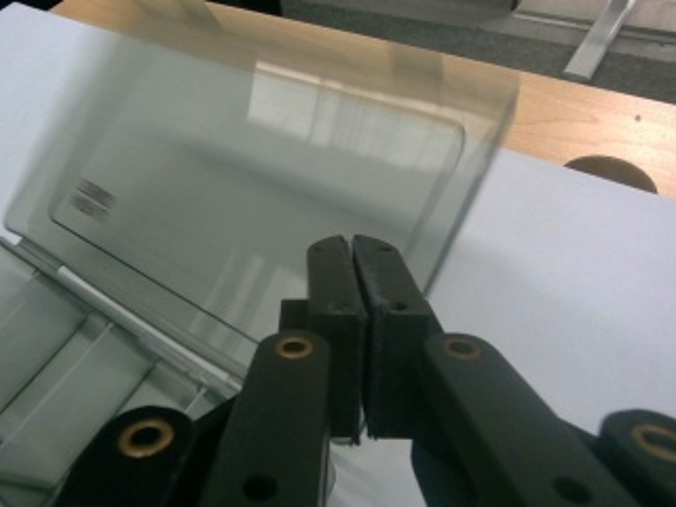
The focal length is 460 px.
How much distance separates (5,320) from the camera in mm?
180

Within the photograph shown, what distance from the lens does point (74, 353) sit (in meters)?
0.210

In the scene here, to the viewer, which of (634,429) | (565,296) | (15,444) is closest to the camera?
(634,429)

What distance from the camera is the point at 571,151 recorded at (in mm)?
281

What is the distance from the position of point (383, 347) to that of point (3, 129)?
14.39 inches

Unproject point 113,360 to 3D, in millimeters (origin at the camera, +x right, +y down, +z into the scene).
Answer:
(-89, 42, 175)

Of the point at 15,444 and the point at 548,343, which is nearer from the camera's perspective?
the point at 15,444

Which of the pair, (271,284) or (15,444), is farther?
(271,284)

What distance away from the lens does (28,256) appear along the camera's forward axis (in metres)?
0.194

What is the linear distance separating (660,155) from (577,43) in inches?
52.14

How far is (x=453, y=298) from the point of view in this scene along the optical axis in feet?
0.692

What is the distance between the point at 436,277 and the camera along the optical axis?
21.7 centimetres

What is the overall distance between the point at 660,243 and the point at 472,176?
0.089 metres

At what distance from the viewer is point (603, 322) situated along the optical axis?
19.9cm

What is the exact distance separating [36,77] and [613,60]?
1472mm

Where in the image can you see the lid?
(263, 180)

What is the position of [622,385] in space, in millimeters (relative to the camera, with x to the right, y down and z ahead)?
(109, 51, 184)

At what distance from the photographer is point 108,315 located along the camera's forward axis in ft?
0.577
